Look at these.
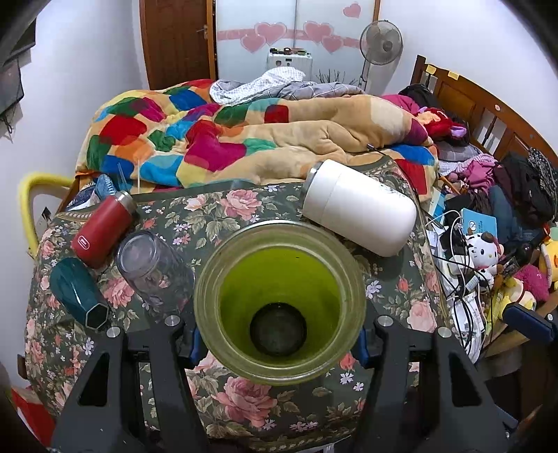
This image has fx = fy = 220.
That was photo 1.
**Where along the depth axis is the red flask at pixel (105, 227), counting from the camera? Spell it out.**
two hundred thirty-four millimetres

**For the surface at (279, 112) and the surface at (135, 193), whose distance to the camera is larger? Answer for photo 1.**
the surface at (279, 112)

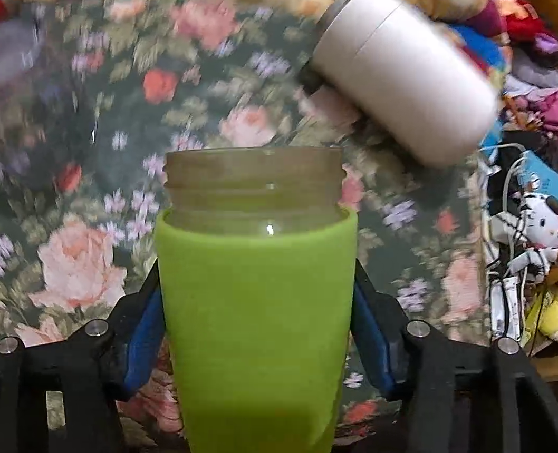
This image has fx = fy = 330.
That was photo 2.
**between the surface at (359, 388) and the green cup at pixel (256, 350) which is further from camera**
the surface at (359, 388)

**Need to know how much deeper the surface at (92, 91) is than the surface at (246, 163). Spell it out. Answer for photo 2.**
one hundred three millimetres

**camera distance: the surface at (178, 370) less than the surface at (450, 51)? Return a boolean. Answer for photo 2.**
true

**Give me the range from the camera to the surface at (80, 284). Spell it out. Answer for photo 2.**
one hundred fifty-eight millimetres

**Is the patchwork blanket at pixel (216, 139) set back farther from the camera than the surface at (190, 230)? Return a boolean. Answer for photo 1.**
true

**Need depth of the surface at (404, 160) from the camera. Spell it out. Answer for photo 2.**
two hundred forty-five millimetres

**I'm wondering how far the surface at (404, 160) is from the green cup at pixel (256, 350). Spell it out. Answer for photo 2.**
two hundred nine millimetres

